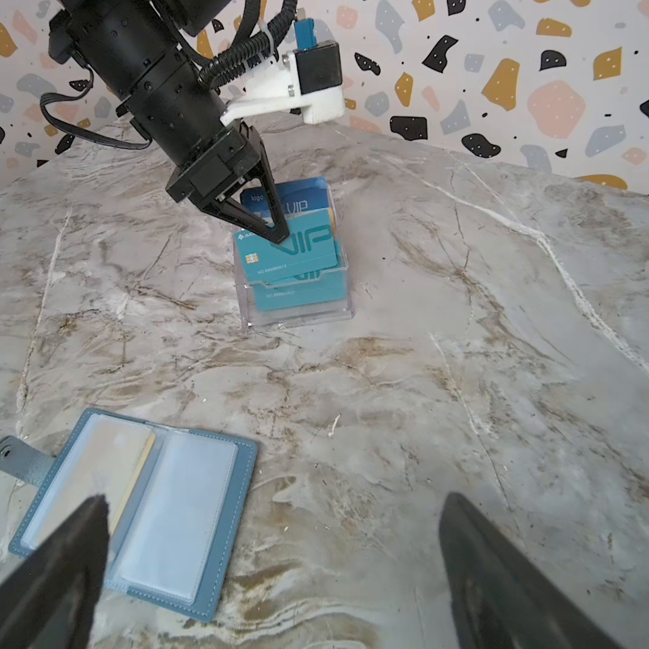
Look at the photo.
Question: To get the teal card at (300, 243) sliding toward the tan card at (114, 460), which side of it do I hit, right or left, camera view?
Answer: Right

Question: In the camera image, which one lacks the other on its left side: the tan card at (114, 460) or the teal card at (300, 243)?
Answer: The tan card

